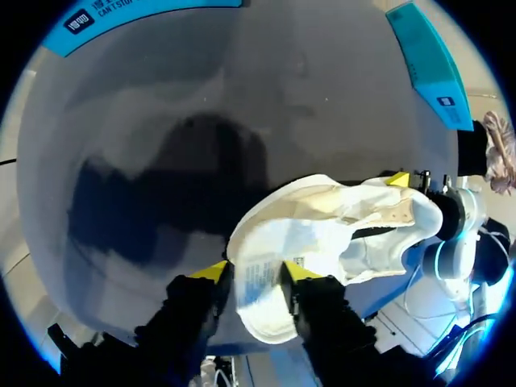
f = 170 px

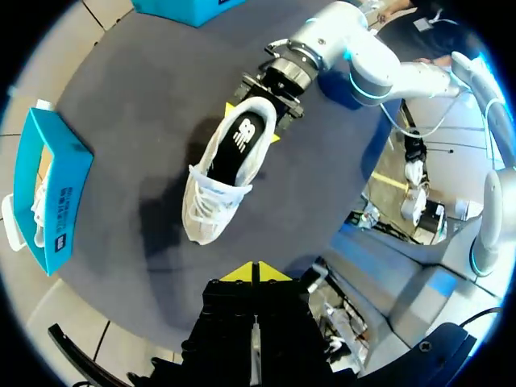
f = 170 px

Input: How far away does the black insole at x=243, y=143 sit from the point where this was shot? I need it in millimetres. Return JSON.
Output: {"value_mm": 303}
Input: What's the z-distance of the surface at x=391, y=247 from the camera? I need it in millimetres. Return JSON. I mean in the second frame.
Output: {"value_mm": 524}
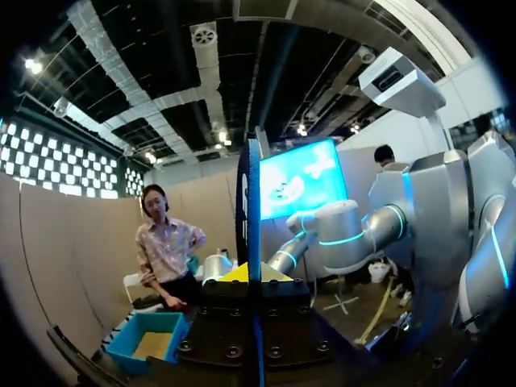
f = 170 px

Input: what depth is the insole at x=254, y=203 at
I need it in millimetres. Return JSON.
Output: {"value_mm": 92}
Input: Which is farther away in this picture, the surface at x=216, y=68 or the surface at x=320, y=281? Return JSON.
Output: {"value": "surface at x=216, y=68"}
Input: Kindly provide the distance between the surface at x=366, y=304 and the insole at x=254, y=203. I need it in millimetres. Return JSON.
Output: {"value_mm": 2139}
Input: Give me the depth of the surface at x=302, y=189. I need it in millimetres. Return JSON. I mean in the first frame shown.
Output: {"value_mm": 177}
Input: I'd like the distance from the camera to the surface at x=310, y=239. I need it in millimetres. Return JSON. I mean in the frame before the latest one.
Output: {"value_mm": 423}
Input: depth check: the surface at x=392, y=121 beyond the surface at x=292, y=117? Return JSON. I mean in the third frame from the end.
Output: {"value": true}
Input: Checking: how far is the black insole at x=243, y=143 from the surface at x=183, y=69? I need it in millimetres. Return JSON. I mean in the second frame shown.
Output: {"value_mm": 234}
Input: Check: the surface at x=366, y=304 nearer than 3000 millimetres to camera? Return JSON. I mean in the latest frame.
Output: {"value": true}
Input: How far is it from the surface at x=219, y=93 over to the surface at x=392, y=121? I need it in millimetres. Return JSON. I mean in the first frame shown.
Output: {"value_mm": 288}
